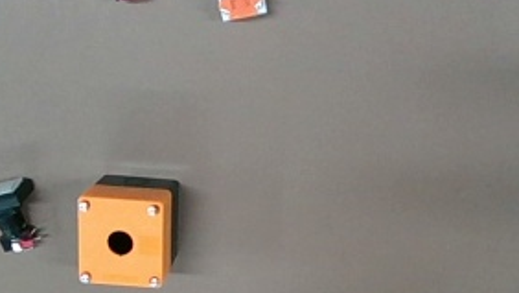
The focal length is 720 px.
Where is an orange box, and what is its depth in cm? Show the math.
Pixel: (127, 214)
Edges: (78, 228), (177, 233)
Size in pixels = √((177 − 78)² + (233 − 228)²) = 99 px
Physical size ≈ 8.2 cm
Distance from the camera = focal length × physical size / size in pixels = 720 × 8.2 / 99 = 59.6 cm
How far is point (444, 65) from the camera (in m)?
0.617
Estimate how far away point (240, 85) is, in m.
0.623
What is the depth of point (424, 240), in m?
0.653
